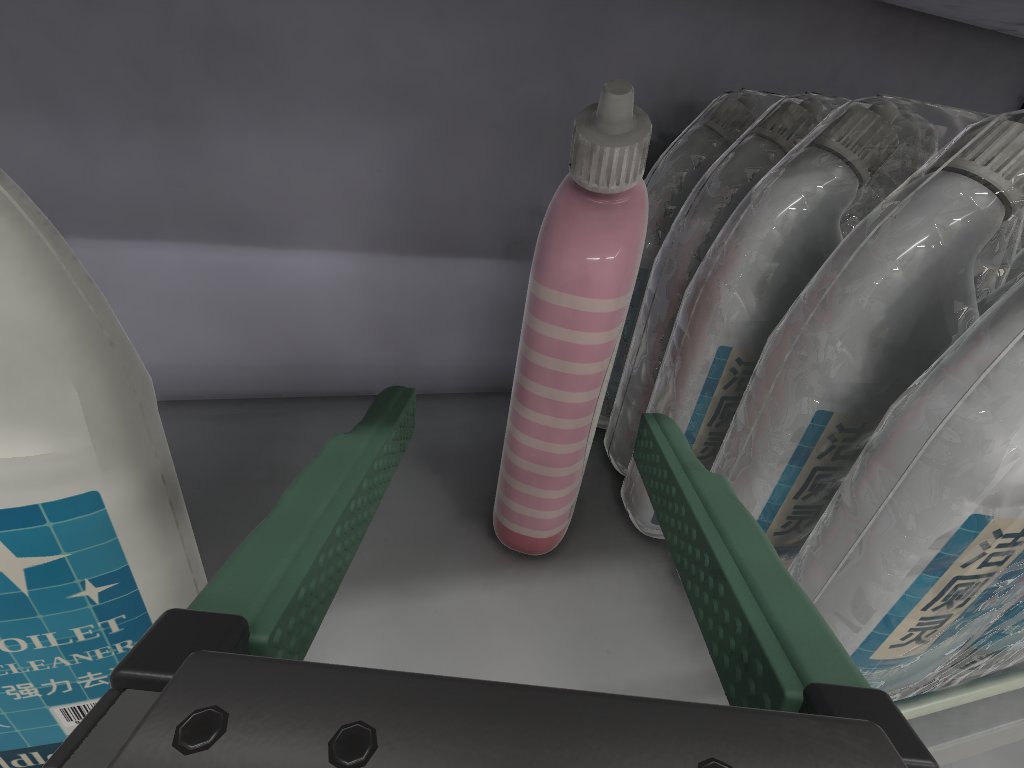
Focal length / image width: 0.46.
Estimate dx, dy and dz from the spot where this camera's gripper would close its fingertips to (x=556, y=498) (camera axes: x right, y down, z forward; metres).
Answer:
(0.020, 0.051, 0.108)

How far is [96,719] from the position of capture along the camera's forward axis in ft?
0.188

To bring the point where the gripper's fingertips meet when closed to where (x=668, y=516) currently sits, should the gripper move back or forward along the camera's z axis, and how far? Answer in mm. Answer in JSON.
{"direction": "back", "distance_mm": 39}

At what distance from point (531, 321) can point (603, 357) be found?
38 millimetres

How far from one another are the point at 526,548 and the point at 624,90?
0.239m

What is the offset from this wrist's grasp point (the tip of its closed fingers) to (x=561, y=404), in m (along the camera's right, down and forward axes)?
(0.019, -0.003, 0.074)

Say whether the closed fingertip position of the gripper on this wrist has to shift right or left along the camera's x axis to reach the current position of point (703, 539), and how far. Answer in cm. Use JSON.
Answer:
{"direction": "right", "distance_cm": 3.6}

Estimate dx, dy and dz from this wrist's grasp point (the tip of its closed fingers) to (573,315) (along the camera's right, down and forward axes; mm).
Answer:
(22, -43, 51)

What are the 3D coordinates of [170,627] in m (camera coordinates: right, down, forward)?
(-0.047, 0.033, 0.068)

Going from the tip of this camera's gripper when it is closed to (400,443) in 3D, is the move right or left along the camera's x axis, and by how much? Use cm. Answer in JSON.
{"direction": "left", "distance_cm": 3.8}

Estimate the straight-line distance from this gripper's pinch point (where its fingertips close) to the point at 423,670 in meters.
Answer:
0.150

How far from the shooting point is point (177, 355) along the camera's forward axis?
1.212 ft

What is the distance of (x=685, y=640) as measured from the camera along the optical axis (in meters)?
0.268

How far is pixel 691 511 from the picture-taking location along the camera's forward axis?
0.113m

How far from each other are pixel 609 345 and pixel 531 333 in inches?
1.47

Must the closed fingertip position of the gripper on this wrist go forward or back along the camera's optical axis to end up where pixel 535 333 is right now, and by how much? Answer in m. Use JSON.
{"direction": "forward", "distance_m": 0.063}

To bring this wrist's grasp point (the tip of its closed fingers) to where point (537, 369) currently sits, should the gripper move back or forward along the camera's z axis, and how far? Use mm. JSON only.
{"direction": "forward", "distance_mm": 70}

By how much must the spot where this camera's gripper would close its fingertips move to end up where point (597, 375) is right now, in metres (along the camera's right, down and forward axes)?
(0.036, -0.017, 0.071)

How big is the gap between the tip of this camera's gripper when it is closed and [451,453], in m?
0.218

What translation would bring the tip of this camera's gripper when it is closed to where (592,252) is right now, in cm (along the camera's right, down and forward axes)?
(2.9, -6.8, 4.0)
